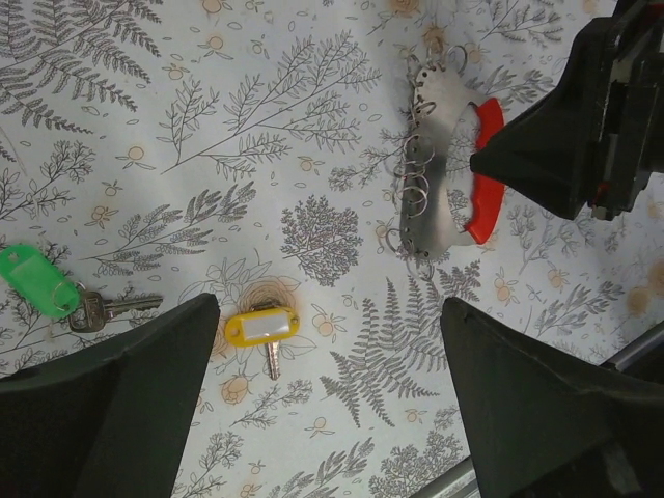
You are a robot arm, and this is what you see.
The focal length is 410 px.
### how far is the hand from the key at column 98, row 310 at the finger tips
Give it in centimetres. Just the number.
16.4

